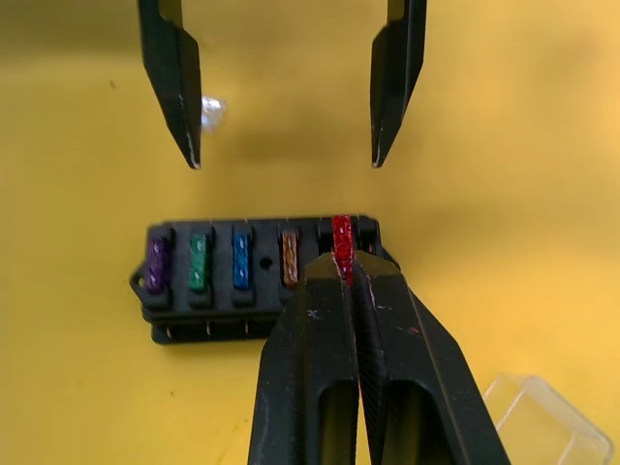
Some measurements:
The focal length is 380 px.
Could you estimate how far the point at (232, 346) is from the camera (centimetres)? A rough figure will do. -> 16 centimetres
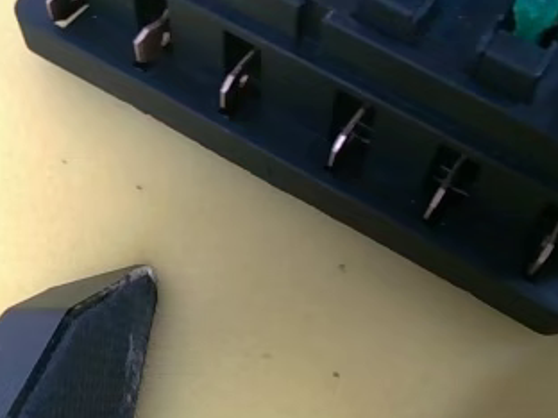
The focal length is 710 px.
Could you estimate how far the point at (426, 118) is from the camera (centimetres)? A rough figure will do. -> 9 centimetres
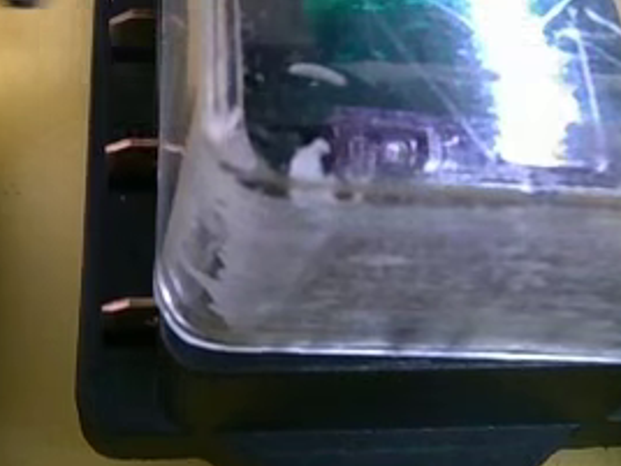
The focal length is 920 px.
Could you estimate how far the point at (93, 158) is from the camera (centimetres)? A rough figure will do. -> 9 centimetres
